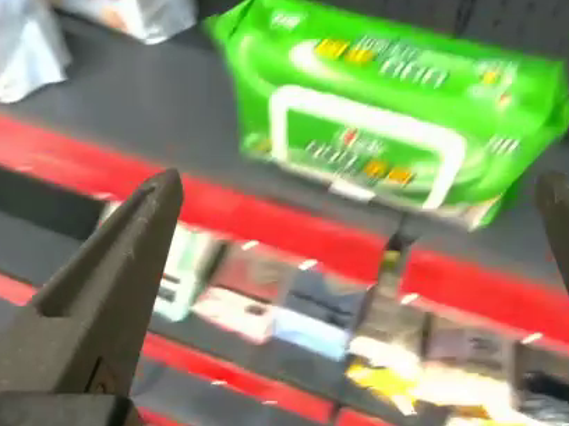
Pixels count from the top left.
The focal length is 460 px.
Question: Tell me how far into the scene the green wipes pack at column 392, row 103 sits, measured from the camera. I need it in meters. Tell me briefly.
Answer: 0.249 m, roughly.

Question: Tell me how far into the scene point column 16, row 398 sits, measured from the camera. I need it in meters. Tell me briefly.
Answer: 0.065 m, roughly.

Question: Tell me how far into the scene point column 317, row 74 sits, measured from the camera. I need it in meters. Tell me briefly.
Answer: 0.256 m, roughly.

